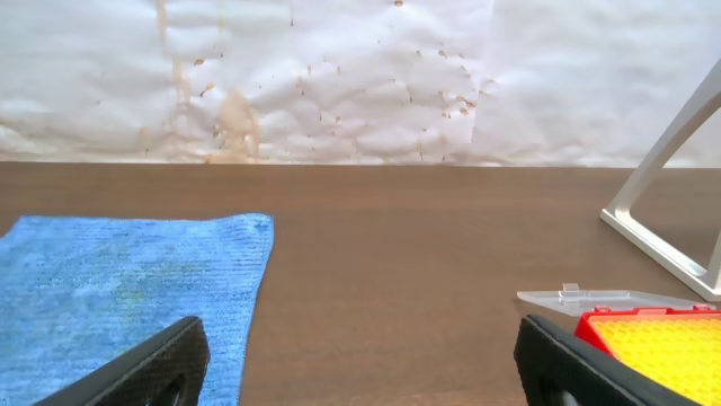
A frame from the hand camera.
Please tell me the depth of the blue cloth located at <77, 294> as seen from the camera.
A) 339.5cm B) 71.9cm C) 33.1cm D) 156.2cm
C
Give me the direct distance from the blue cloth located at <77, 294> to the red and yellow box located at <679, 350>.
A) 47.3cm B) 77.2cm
A
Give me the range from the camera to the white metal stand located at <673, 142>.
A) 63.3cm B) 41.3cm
B
